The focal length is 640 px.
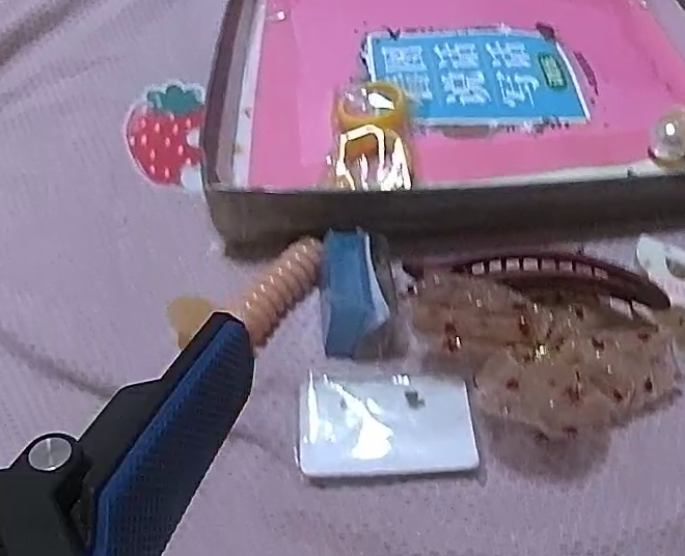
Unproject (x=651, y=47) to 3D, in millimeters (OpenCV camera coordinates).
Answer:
(208, -155, 378)

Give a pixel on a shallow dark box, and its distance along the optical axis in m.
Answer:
(510, 204), 0.272 m

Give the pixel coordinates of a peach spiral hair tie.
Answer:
[278,287]

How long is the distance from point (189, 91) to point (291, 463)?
0.708ft

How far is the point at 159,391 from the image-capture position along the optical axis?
0.10 metres

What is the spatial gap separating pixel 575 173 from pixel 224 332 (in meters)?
0.25

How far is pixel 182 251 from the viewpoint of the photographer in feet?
0.95

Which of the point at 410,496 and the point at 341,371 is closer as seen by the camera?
the point at 410,496

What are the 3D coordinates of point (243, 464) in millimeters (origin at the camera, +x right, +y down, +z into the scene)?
(-40, 71, 234)

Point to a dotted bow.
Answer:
(551,348)

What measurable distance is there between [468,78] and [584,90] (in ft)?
0.23

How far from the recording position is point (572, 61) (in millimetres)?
360

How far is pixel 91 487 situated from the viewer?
7.6cm

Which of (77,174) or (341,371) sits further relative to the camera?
(77,174)

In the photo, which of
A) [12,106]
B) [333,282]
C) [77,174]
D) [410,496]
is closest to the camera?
[410,496]

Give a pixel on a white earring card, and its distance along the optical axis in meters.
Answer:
(390, 427), 0.237 meters

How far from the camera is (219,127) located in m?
0.30

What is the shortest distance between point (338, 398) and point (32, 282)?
151 millimetres

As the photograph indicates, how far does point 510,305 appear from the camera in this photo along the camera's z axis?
0.24 m

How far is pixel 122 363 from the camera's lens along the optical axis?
0.832 feet

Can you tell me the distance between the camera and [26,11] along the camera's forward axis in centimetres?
36.6

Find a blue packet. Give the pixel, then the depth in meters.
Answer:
(356, 293), 0.243 meters
